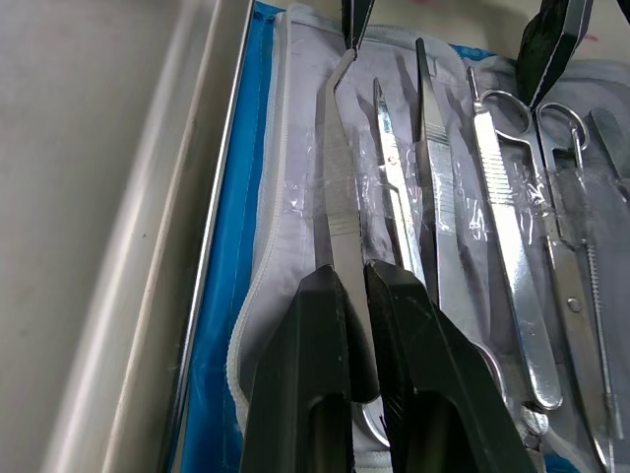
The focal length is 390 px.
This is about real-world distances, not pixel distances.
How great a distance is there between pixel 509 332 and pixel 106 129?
135 mm

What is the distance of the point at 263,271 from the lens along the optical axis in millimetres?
97

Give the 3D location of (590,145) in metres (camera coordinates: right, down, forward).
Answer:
(0.110, -0.036, 0.153)

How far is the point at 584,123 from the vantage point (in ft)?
0.513

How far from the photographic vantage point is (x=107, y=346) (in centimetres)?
9.8

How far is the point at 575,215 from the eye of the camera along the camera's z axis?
13.1cm

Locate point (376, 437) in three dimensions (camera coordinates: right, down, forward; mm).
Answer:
(13, 41, 80)

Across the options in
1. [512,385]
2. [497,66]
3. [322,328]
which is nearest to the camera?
[322,328]

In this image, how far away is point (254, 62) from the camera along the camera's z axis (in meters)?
0.136

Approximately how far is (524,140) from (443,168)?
42 mm

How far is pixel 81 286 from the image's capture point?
10.1 cm

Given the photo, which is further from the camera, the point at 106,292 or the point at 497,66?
the point at 497,66

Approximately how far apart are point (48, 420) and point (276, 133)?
0.309ft

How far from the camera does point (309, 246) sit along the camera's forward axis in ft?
0.341

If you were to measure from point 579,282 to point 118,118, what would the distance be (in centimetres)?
15.4

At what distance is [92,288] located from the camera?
102 mm

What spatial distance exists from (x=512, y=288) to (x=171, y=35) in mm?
145

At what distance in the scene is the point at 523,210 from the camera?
128 mm

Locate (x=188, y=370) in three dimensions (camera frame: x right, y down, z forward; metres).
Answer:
(-0.028, 0.029, 0.085)

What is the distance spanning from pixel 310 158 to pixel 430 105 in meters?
0.054

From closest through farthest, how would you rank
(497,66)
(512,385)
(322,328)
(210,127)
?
(322,328)
(512,385)
(210,127)
(497,66)

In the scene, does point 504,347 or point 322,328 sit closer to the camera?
point 322,328
